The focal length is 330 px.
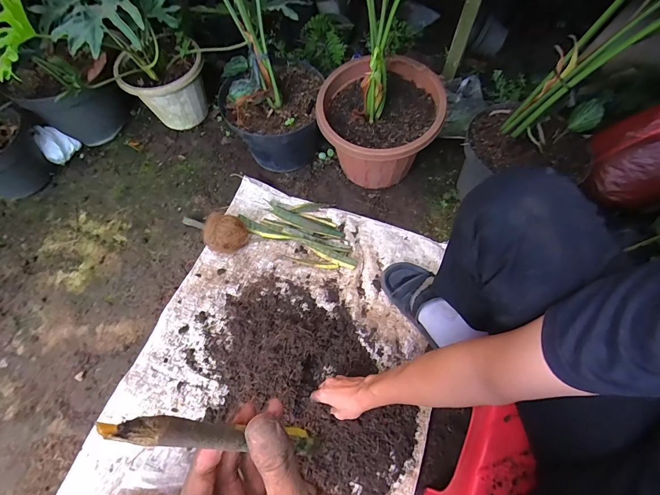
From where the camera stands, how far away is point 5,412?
26.52 inches

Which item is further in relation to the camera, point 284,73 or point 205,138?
point 205,138

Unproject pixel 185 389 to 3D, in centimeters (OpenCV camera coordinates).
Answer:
(-30.9, 30.3, 69.8)

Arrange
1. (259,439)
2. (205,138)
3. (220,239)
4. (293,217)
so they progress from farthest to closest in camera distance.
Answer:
1. (205,138)
2. (293,217)
3. (220,239)
4. (259,439)

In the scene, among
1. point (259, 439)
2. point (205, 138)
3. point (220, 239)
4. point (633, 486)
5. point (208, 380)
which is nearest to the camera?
point (259, 439)

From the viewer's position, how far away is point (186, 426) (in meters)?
0.15

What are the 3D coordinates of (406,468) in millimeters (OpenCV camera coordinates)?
(146, 422, 628)

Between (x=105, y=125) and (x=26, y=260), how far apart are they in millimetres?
457

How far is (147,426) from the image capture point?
13.9 cm

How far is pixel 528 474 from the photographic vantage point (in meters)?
0.49

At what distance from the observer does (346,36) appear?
1090 mm

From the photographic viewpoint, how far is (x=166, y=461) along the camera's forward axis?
636 millimetres

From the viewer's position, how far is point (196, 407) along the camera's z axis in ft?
2.26

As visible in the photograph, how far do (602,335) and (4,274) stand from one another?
1166 millimetres

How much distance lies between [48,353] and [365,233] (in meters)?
0.79

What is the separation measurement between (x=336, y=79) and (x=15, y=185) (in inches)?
36.03

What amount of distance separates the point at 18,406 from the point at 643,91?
1801mm

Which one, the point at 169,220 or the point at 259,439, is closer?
the point at 259,439

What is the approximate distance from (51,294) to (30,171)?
37.5 cm

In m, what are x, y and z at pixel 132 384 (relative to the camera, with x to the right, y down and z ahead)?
(-0.414, 0.287, 0.689)

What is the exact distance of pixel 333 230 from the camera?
33.83 inches

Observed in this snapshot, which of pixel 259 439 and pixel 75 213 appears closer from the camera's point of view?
pixel 259 439

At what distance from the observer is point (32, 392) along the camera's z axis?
0.69 meters
